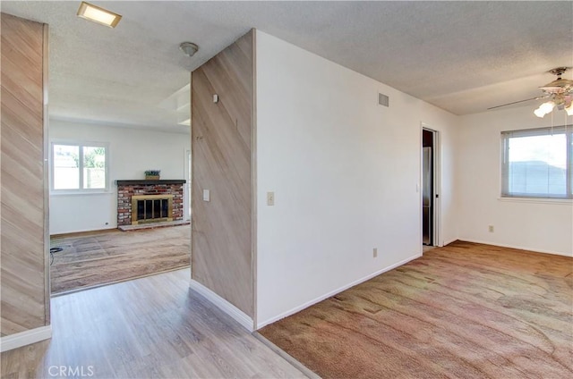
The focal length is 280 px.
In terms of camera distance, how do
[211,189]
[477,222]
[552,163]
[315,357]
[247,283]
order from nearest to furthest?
[315,357]
[247,283]
[211,189]
[552,163]
[477,222]

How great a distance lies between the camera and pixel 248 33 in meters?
2.37

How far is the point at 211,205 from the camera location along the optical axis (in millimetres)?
2941

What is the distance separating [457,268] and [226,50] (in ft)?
13.3

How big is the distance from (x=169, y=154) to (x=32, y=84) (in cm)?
577

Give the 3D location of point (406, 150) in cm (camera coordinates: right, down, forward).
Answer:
(179, -58, 418)

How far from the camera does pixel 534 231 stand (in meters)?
4.88

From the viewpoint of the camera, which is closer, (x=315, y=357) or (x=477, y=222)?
(x=315, y=357)

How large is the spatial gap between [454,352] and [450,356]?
0.06 m

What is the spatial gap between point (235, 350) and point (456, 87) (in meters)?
4.08

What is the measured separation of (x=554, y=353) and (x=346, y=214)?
1.94m

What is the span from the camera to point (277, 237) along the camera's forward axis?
2535 millimetres

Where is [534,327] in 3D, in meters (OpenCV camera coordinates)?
(2.12, 1.18, 2.40)

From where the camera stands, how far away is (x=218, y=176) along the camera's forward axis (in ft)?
9.27

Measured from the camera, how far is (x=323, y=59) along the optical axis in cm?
289

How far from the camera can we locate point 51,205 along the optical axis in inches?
242

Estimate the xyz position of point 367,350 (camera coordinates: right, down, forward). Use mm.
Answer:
(602, 1201, 2096)

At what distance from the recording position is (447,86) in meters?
3.76

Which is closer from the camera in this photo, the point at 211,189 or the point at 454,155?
the point at 211,189

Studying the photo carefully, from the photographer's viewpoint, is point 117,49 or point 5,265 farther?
point 117,49

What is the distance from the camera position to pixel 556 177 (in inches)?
183

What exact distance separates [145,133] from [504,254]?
26.8 ft

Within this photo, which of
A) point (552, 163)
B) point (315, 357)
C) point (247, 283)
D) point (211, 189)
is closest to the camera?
point (315, 357)
